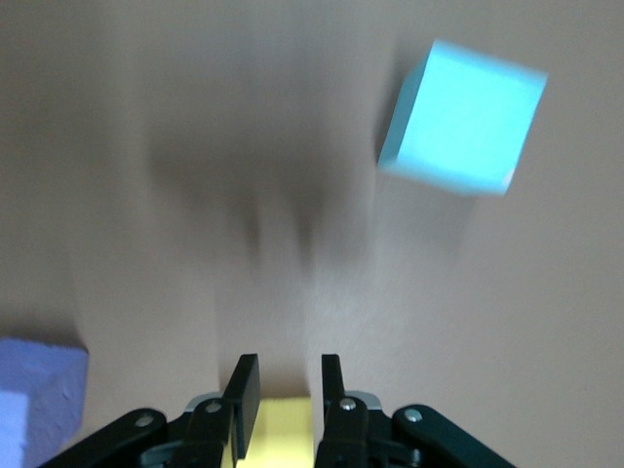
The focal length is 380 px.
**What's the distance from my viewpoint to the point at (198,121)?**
Roughly 242 mm from the viewpoint.

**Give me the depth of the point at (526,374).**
It's about 266 mm away.

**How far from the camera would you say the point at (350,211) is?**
I'd estimate 251 mm.

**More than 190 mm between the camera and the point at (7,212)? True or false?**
True.

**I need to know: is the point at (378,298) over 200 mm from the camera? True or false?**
True.

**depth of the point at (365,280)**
Roughly 256 mm from the viewpoint.

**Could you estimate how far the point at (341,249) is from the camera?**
That's 253 mm.

